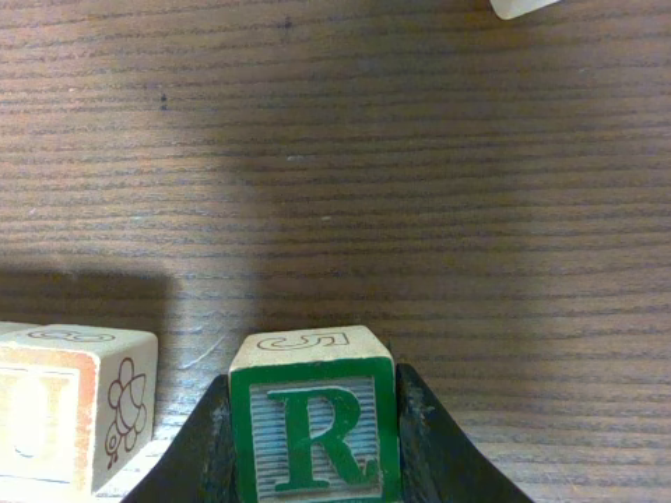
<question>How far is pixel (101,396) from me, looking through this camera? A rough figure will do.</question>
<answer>9 cm</answer>
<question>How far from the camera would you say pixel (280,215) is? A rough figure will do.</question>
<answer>12 cm</answer>
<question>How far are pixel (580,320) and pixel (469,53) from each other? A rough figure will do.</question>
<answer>7 cm</answer>
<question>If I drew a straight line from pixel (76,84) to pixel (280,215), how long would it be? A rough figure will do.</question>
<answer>7 cm</answer>
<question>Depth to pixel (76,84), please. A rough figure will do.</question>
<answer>12 cm</answer>
